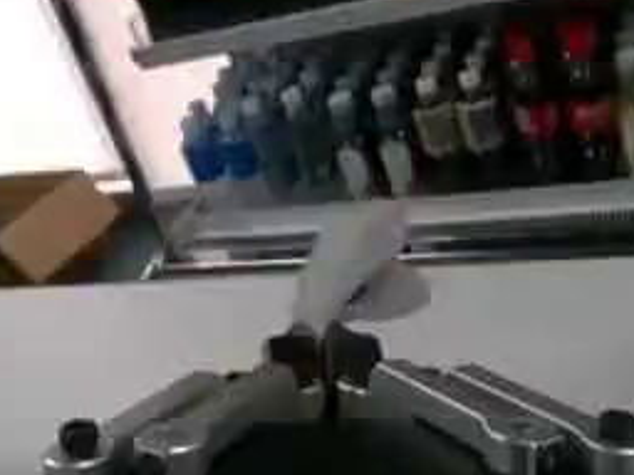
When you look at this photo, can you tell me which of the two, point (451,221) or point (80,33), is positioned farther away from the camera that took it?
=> Point (80,33).
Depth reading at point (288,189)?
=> 4.7 ft.
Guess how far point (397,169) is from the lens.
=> 4.3 ft.
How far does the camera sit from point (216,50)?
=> 4.3 ft.
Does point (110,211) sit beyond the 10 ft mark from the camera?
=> No.
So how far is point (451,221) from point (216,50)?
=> 1.5 ft.
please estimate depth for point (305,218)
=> 4.7 ft.
